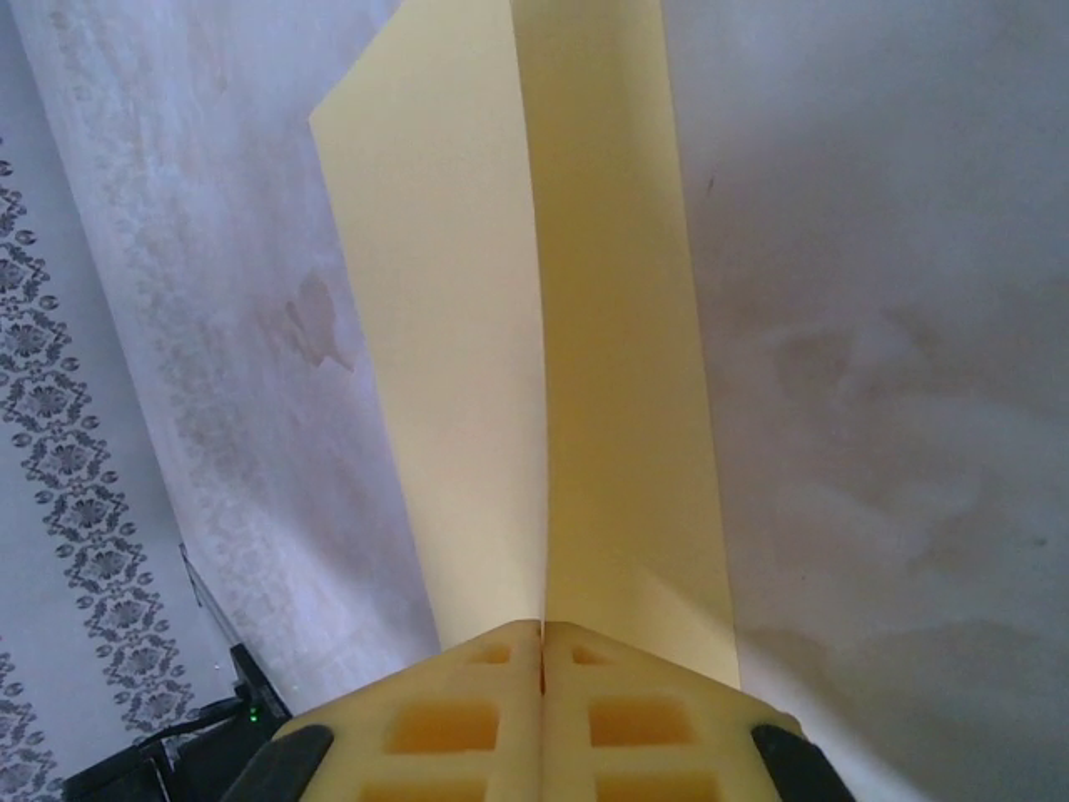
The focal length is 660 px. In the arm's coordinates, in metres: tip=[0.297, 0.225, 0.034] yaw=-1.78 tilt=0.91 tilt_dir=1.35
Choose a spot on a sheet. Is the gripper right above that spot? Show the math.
Sheet: pixel (503, 335)
Where the gripper would land: (640, 595)
Offset right in the picture ≈ -0.035 m
Offset up in the picture ≈ 0.034 m
Picture right, in the arm's axes = (cos(yaw), sin(yaw)) = (cos(-1.78), sin(-1.78)) = (-0.208, -0.978)
Picture up, in the arm's axes = (-sin(yaw), cos(yaw)) = (0.978, -0.208)
Move = offset right × picture right + offset up × picture up = -0.035 × (-0.208, -0.978) + 0.034 × (0.978, -0.208) = (0.041, 0.027) m
Target = tip + move = (0.297, 0.225) + (0.041, 0.027) = (0.338, 0.252) m
Distance to move = √(0.041² + 0.027²) = 0.049 m
Lined up (within 0.02 m)? 0.049 ≥ 0.02, so no
